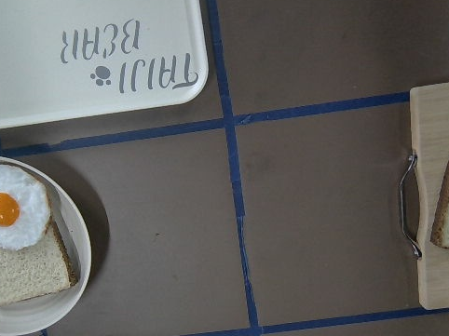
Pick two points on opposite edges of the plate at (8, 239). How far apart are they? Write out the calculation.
True span ~ 19.4 cm
Edges: (8, 158), (8, 335)
Span in the image = 335 - 158 = 177 px
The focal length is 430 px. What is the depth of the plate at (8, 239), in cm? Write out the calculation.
Depth = focal length * true span / span in the image = 430 * 19.4 / 177 = 47.1 cm
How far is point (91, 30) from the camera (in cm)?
42.5
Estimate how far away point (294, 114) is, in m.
0.442
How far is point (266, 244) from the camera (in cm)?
47.3
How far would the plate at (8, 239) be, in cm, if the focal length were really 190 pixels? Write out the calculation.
Depth = focal length * true span / span in the image = 190 * 19.4 / 177 = 20.8 cm
